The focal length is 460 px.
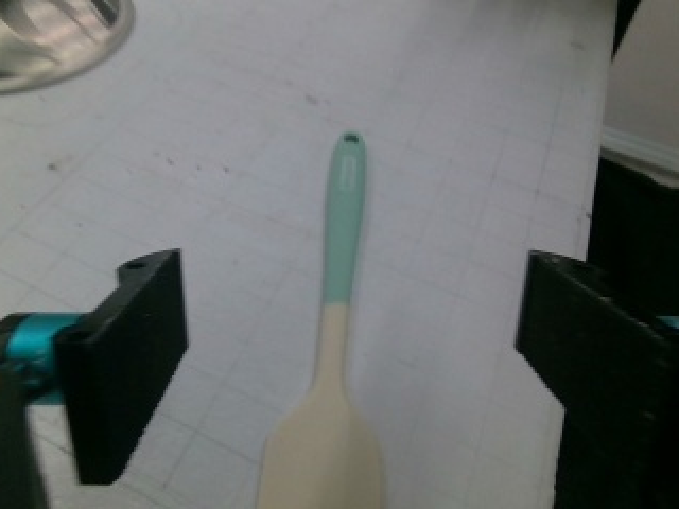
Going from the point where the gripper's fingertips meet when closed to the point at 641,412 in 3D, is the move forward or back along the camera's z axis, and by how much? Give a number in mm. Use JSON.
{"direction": "back", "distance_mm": 45}

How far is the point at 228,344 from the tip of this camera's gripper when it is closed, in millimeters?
88

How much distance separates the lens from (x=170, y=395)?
6.63 inches

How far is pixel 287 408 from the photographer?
0.171 m

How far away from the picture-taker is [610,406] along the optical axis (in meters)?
0.075

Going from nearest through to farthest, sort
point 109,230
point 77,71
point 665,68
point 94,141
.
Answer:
point 109,230
point 94,141
point 77,71
point 665,68

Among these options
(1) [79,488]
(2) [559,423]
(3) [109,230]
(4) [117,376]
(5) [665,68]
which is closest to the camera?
(4) [117,376]

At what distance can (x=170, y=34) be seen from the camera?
302mm

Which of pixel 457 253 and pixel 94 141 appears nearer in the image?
pixel 457 253

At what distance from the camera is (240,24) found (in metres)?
0.317

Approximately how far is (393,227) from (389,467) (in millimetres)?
108

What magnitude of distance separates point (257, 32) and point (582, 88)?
21.7cm

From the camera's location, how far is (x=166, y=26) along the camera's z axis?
309 mm

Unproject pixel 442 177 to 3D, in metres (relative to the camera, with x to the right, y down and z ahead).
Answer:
(0.054, -0.041, 0.248)

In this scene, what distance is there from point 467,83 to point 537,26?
0.324 feet

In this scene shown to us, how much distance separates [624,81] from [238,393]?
1125 millimetres

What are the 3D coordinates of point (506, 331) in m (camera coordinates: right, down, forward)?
(0.069, 0.033, 0.198)

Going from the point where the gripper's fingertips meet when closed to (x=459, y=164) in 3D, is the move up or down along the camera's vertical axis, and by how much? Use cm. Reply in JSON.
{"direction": "up", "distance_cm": 5.6}

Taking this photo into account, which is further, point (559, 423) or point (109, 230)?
point (109, 230)

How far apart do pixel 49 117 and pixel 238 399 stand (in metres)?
0.197

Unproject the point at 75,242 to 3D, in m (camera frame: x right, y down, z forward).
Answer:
(-0.121, -0.005, 0.202)

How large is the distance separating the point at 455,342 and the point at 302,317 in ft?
0.209

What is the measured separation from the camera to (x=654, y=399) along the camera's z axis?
6.7 cm

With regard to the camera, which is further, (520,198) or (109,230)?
(520,198)

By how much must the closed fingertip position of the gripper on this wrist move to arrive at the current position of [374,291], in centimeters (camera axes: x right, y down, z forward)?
(1.3, 0.9, 9.0)

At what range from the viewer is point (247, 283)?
0.654ft

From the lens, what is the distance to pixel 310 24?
1.063ft
